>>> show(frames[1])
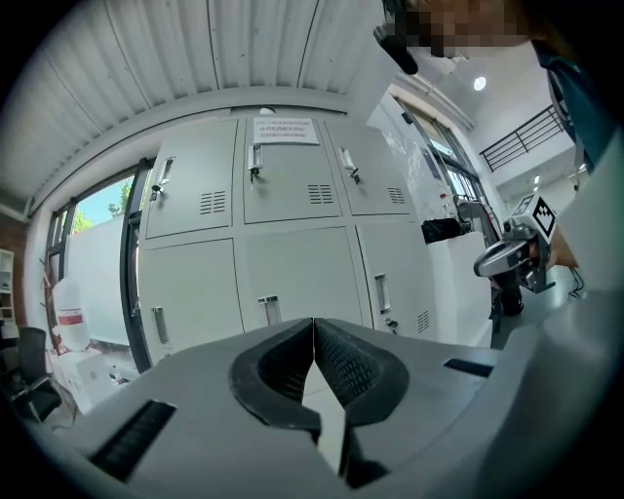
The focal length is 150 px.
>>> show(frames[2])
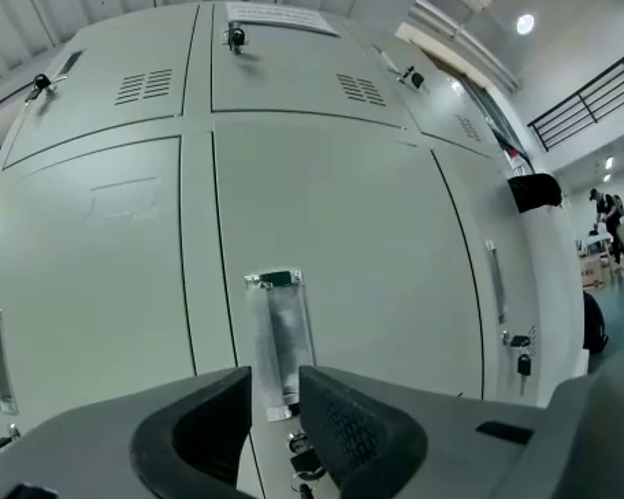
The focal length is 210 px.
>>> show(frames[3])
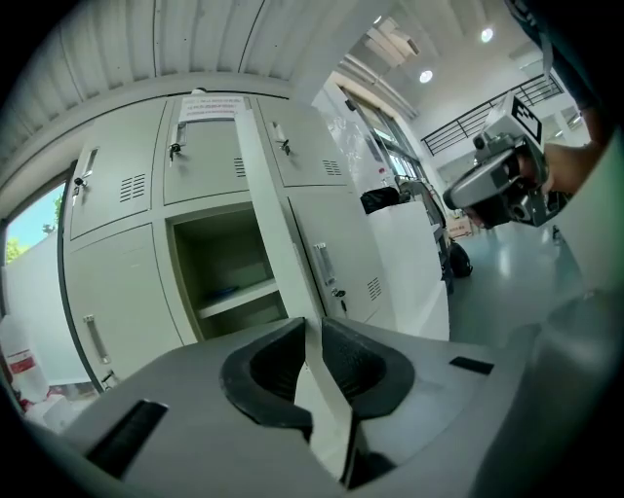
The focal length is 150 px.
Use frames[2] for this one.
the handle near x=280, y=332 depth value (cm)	15
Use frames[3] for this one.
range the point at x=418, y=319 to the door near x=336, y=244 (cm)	53
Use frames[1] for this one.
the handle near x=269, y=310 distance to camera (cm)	32
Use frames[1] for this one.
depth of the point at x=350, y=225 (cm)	41
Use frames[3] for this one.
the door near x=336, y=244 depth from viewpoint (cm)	44
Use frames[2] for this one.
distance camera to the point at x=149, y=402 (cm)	5
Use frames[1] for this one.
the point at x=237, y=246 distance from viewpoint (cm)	33
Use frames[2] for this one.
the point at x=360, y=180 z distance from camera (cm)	22
